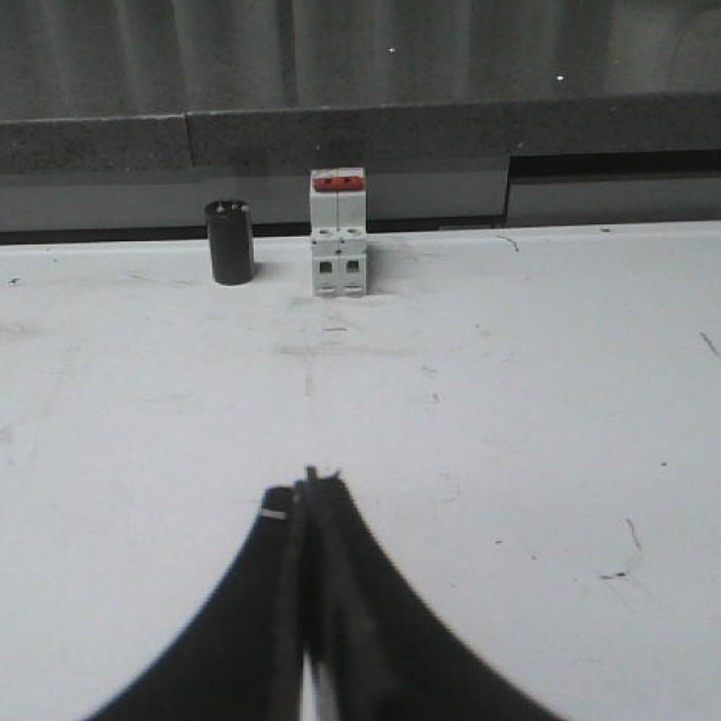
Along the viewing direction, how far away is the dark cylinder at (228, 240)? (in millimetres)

Around 502 mm.

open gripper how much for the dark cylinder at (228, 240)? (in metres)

Best guess: 0.029 m.

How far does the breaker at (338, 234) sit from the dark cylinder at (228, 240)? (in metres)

Somewhere around 0.078 m.

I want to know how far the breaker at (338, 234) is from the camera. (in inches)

The breaker at (338, 234) sits about 18.6 in away.

